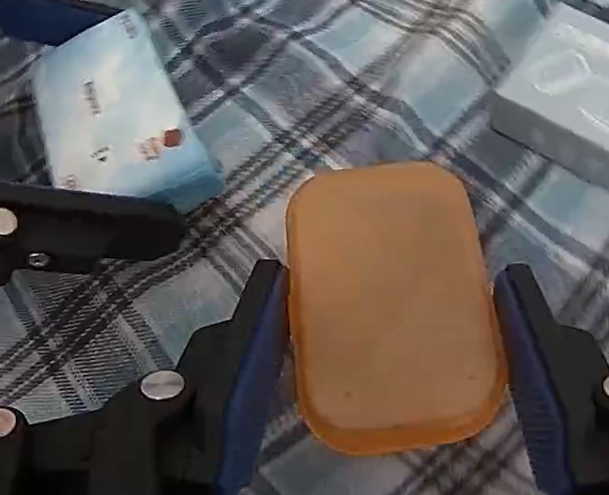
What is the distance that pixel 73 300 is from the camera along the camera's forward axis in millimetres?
167

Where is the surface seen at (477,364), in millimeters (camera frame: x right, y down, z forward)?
(30, 22, 100)

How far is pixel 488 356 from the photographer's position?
0.328 ft

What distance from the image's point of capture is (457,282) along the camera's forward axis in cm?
10.7

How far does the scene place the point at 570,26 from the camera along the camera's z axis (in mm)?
156

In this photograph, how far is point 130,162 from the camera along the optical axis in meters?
0.139

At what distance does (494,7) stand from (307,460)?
0.154 metres

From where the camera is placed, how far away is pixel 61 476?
7.5cm

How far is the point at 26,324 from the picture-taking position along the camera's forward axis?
168 mm

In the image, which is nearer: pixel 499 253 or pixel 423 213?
pixel 423 213

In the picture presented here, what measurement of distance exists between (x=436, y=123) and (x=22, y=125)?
15.0 cm

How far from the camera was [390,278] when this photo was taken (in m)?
0.109

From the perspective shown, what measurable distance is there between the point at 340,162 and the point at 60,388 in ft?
0.358

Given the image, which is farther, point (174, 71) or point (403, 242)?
point (174, 71)

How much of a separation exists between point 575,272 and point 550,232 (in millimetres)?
14

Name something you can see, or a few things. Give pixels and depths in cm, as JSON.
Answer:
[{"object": "orange translucent case", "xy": [386, 232], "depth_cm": 11.4}]

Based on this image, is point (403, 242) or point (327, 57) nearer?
point (403, 242)

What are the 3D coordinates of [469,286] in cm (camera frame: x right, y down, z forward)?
(3.1, 0.8, 10.6)
